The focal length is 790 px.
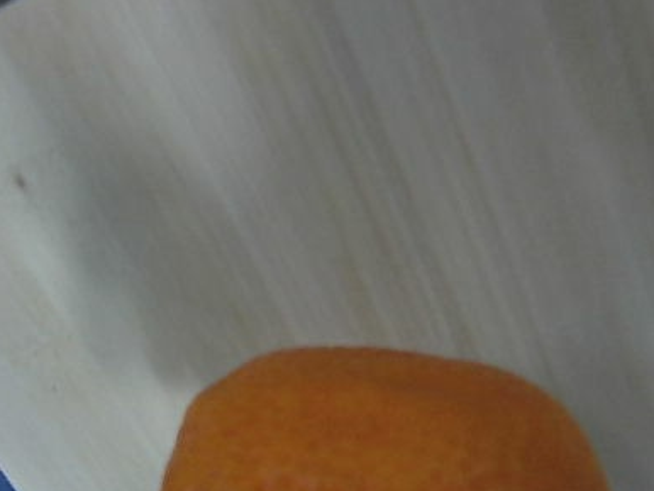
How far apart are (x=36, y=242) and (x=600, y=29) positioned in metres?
0.118

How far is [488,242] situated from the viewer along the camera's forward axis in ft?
0.537

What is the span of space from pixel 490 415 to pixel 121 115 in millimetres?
90

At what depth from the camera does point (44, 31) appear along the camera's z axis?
147mm

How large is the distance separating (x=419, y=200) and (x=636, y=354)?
0.060 metres

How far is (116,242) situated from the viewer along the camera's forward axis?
0.532ft

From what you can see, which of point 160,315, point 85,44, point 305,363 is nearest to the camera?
point 305,363

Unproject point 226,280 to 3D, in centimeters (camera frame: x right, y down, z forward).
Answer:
(-2.1, 0.7, 16.6)

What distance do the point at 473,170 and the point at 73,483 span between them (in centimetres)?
11.7

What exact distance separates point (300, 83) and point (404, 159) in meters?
0.025

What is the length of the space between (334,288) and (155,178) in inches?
1.72

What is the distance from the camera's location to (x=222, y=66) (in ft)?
0.493

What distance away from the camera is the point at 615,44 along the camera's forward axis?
0.493 ft

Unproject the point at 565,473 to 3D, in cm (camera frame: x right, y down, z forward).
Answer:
(3.4, 3.3, 11.3)

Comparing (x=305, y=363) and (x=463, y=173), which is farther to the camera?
(x=463, y=173)

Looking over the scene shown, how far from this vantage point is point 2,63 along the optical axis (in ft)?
0.488

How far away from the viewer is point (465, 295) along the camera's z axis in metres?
0.168

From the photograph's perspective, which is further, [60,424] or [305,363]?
[60,424]

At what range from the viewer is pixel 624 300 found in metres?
0.169

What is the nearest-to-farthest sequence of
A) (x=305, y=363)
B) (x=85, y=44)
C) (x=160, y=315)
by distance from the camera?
(x=305, y=363)
(x=85, y=44)
(x=160, y=315)

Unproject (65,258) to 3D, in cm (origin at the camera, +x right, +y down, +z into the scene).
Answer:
(-5.5, 0.3, 16.3)

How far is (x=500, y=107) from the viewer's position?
15.4 cm

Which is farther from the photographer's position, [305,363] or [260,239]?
[260,239]
